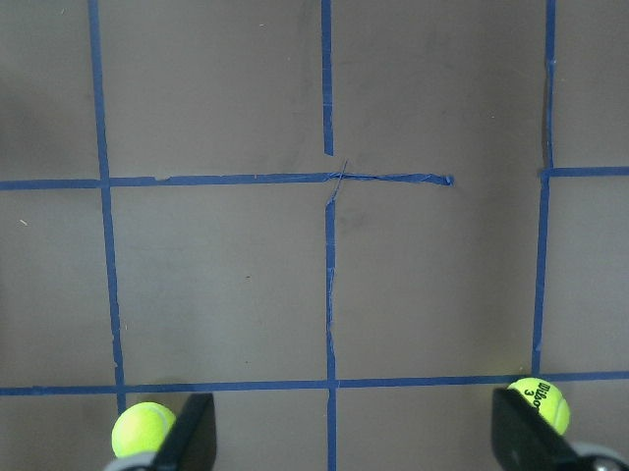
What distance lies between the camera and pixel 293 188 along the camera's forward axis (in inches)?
19.61

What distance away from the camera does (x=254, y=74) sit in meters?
0.482

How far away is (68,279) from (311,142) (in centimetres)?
30.9

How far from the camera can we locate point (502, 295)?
517 mm

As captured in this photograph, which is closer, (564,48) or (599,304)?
(564,48)

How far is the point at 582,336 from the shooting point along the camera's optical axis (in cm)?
52.4

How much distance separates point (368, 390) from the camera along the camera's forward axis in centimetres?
52.8

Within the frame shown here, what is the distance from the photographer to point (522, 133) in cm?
49.5

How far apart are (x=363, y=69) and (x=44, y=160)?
0.355 m

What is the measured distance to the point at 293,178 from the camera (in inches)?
19.55

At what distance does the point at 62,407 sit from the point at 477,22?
2.067 ft

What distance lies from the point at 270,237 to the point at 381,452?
0.940 ft

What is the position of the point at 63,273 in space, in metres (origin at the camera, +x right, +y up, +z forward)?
(-0.280, -0.040, 0.506)

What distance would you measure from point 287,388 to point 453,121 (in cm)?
35.2

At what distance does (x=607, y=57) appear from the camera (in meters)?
0.485

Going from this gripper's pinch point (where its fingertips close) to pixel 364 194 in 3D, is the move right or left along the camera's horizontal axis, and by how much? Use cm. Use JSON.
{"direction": "right", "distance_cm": 4.1}

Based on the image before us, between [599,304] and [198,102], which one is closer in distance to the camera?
[198,102]

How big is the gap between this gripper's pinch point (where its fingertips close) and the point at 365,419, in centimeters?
40.6

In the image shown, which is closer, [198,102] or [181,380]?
[198,102]

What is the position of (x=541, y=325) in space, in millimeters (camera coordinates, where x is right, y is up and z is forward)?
(258, -101, 522)

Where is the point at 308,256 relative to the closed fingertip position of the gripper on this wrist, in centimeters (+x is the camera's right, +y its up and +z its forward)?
(-2.1, 3.6, 34.7)

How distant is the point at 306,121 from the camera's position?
489mm

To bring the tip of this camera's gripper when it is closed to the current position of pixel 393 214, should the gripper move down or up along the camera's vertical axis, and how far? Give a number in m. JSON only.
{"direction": "up", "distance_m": 0.083}

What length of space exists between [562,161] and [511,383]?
259mm

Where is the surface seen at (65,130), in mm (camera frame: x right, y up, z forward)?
(-268, 115, 486)
